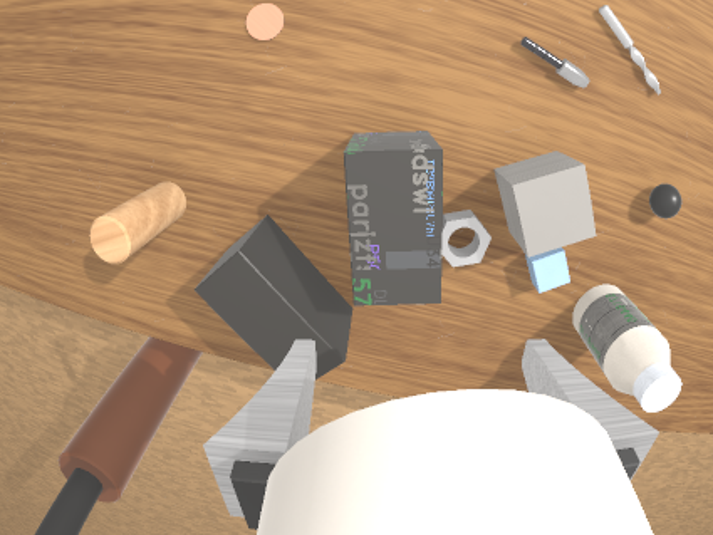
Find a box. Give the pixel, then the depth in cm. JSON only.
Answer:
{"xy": [395, 217], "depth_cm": 21.6}

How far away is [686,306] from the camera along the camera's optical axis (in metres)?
0.309

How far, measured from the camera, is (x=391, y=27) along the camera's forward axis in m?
0.246

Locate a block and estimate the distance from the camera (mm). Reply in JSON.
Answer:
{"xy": [546, 202], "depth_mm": 238}

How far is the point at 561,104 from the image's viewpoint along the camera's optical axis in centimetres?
25.7

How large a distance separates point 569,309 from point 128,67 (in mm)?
370

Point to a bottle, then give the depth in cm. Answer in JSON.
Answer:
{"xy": [626, 348], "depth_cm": 24.3}

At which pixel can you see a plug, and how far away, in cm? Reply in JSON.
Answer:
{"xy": [559, 64], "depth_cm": 23.8}

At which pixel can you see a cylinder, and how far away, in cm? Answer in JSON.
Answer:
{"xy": [136, 222], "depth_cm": 23.5}

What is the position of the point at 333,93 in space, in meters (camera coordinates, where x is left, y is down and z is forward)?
(0.015, -0.109, 0.265)

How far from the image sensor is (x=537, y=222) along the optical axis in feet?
0.799

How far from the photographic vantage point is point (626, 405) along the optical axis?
354 mm

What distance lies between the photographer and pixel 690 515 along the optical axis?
56.50 inches

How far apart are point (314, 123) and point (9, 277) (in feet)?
1.087

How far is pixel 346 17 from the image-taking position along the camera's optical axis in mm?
245

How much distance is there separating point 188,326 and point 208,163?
0.444ft

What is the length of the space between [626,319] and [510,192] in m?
0.121

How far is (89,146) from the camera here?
0.286 metres

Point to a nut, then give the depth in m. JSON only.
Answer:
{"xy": [473, 247], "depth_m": 0.291}

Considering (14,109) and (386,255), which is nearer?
(386,255)

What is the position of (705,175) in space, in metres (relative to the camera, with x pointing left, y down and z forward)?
(-0.267, -0.070, 0.264)
